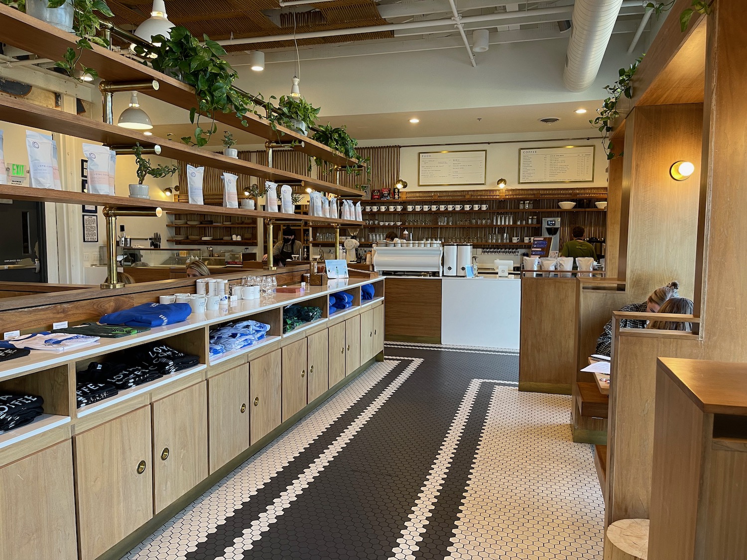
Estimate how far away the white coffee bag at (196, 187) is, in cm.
361.7
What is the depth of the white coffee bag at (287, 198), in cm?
498.8
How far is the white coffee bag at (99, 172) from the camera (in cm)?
278.1
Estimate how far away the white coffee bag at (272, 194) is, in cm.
475.4
